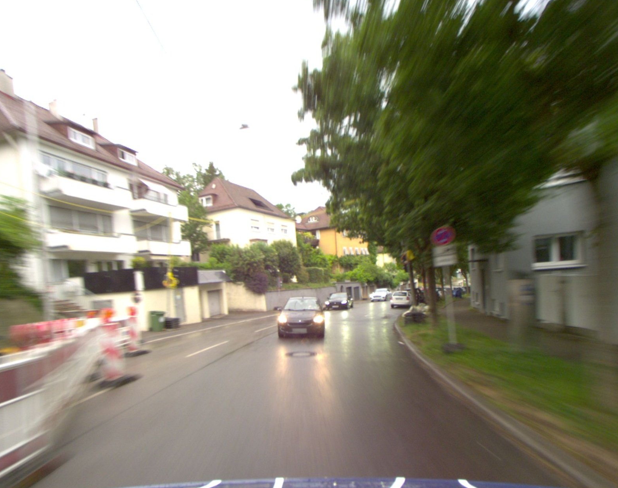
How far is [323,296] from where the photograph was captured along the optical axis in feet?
139

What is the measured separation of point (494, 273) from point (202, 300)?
708 inches

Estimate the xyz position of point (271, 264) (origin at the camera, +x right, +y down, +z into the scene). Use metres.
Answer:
(-3.61, 2.01, 33.18)

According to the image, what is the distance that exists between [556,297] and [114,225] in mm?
22698

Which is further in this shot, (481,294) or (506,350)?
(481,294)

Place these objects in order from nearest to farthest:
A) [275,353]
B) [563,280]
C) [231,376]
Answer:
[231,376] → [275,353] → [563,280]

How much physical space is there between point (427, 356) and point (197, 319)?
16.0m

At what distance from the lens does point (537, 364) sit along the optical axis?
553cm

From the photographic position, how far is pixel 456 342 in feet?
31.3

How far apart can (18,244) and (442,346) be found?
43.3 ft

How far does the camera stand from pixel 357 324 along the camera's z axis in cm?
1785

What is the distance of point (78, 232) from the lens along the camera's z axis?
17.8 metres

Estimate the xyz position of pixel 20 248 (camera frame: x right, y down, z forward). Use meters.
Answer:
(-9.47, 0.12, 11.04)

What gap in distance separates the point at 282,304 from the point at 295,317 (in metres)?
20.5

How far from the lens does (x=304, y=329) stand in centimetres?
1276

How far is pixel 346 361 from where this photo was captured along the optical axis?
27.9ft

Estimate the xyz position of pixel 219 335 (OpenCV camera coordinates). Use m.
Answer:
(-3.92, 3.97, 14.81)

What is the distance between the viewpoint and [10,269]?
10753mm

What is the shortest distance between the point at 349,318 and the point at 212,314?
422 inches

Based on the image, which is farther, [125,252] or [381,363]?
[125,252]

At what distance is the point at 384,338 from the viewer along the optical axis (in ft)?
41.6

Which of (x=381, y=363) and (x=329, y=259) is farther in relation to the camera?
(x=329, y=259)

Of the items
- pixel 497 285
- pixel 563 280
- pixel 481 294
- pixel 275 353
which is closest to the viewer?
pixel 275 353
